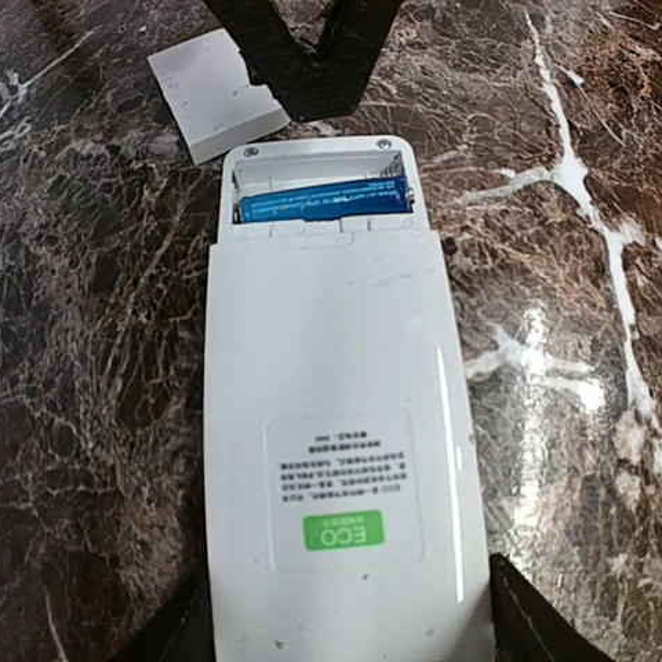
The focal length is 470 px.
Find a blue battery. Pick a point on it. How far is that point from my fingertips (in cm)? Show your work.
Where the fingertips would meet: at (355, 583), depth ≈ 9.2 cm
Blue battery: at (381, 193), depth ≈ 11.4 cm
Ahead = object depth - fingertip depth = 11.4 - 9.2 = 2.2 cm
Right of the fingertips ≈ 0.7 cm
Down from the fingertips ≈ -8.8 cm
Total distance = √(ahead² + right² + down²) = √(2.2² + 0.7² + (-8.8)²) = 9.1 cm
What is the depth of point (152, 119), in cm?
14.1
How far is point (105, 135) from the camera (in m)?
0.14
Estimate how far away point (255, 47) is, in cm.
8.0
